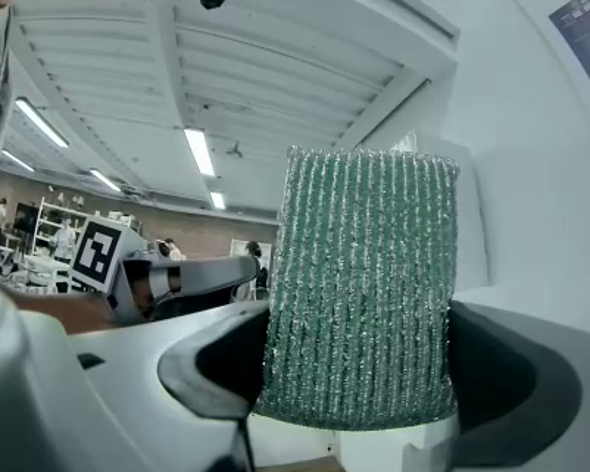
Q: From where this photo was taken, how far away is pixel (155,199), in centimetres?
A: 551.4 cm.
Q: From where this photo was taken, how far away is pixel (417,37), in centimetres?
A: 82.0 cm.
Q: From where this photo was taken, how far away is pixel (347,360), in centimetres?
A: 9.6 cm.
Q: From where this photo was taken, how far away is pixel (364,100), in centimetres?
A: 174.2 cm.
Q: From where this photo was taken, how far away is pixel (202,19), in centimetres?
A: 116.3 cm.
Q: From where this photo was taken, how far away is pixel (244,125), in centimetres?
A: 244.5 cm.
